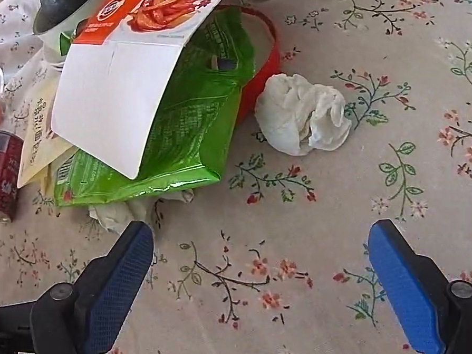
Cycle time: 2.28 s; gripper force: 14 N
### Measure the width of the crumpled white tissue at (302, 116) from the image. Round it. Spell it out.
six centimetres

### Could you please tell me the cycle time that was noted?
2.28 s

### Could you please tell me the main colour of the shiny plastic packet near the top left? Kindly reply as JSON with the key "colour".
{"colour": "green"}

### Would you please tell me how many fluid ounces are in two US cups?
16 US fluid ounces

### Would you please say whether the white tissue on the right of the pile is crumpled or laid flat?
It is crumpled.

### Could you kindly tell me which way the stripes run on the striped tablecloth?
The tablecloth isn't striped; it has a floral pattern.

